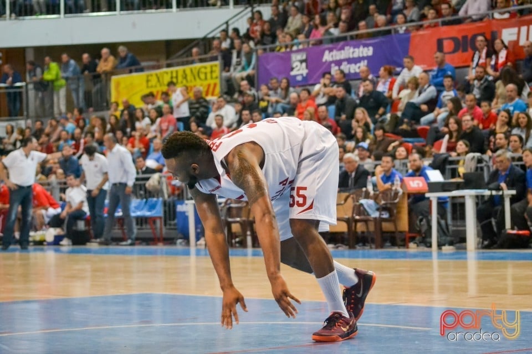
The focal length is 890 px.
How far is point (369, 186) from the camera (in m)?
15.344
